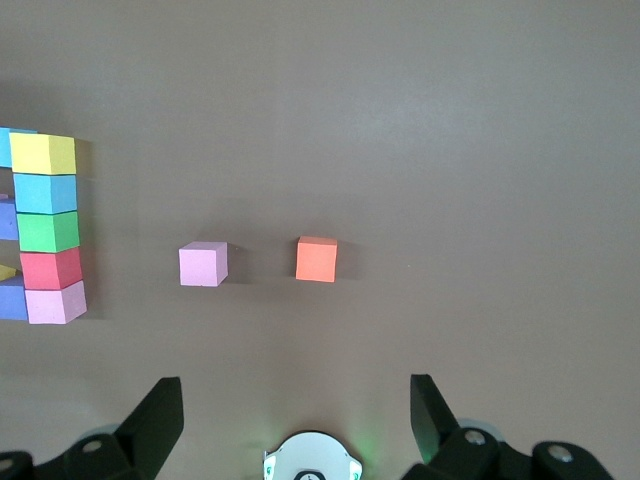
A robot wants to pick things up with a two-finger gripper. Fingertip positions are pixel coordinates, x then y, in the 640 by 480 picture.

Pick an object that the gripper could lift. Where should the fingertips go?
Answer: [[188, 241], [221, 284]]

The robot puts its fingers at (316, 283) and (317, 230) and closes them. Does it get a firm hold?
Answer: Yes

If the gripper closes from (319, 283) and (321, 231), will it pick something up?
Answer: Yes

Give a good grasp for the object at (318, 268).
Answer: [[292, 255], [341, 259]]

